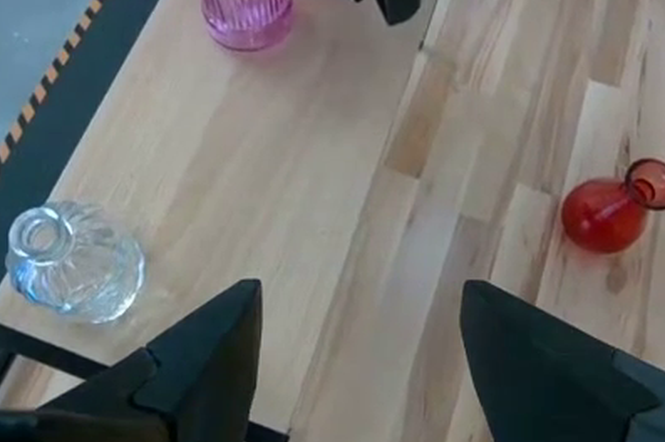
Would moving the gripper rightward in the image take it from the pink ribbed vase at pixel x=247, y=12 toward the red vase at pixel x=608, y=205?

Yes

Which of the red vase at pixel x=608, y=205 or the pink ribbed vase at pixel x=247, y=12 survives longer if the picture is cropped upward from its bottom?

The pink ribbed vase

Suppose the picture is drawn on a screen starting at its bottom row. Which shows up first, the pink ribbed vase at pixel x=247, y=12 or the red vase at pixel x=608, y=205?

The red vase

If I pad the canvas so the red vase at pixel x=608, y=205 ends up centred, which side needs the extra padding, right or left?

Right

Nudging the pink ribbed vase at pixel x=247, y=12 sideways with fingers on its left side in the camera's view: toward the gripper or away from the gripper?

Toward the gripper

